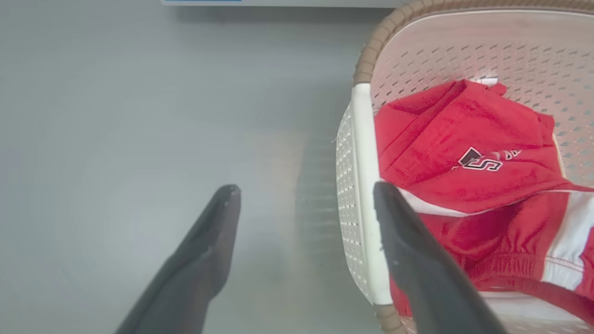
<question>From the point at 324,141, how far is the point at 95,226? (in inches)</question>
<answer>approximately 8.7 inches</answer>
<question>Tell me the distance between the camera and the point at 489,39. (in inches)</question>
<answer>approximately 9.4 inches</answer>
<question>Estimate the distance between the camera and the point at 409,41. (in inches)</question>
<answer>approximately 8.7 inches</answer>
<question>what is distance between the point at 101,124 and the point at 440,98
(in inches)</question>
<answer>approximately 12.2 inches</answer>
